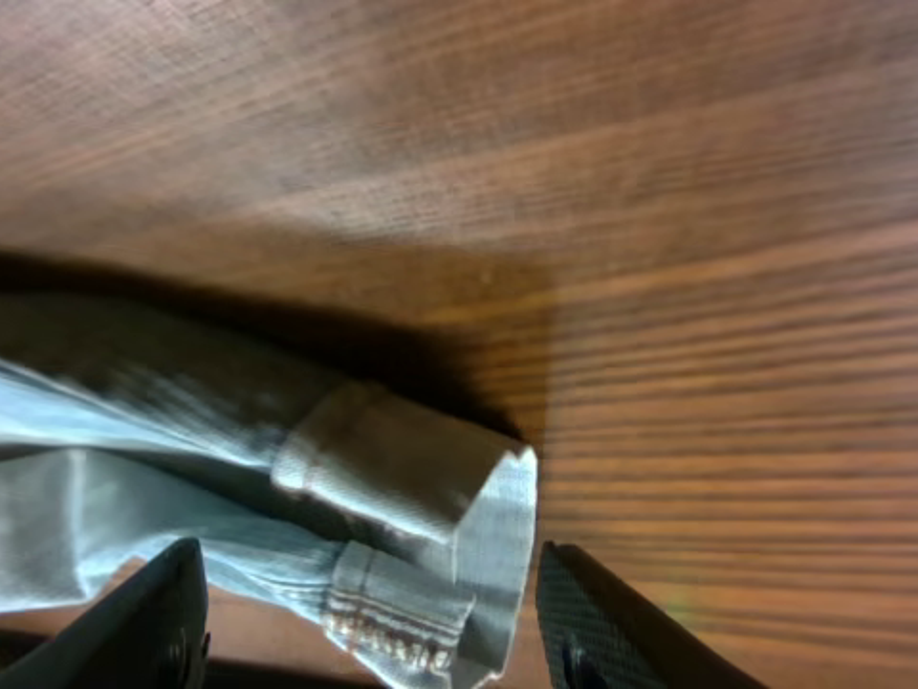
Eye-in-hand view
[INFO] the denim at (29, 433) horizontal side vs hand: Left.
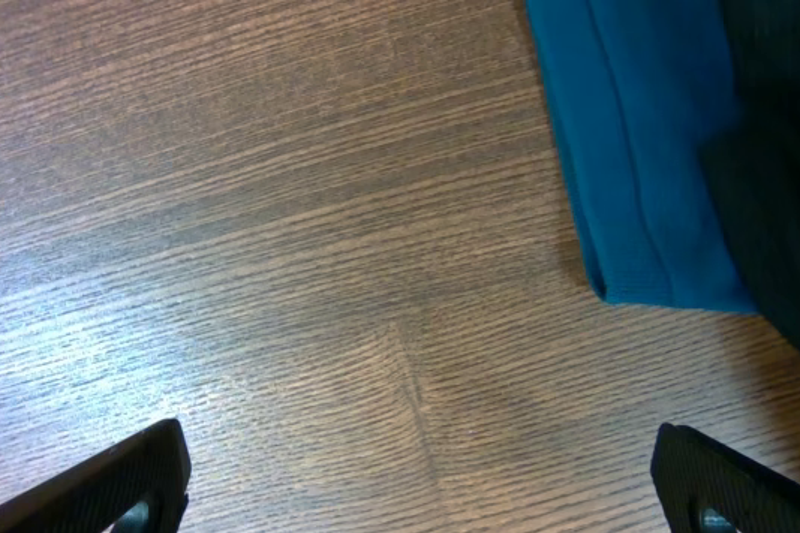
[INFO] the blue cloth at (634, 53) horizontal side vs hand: Right.
